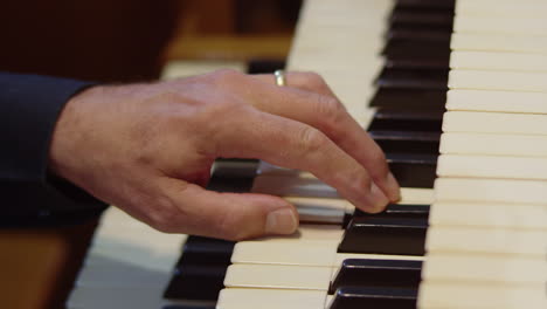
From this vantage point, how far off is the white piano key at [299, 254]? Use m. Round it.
0.61

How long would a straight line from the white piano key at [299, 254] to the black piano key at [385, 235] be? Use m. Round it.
0.04

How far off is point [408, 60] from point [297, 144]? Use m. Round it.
0.16

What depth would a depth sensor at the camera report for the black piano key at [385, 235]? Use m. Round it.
0.60

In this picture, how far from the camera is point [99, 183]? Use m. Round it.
0.66

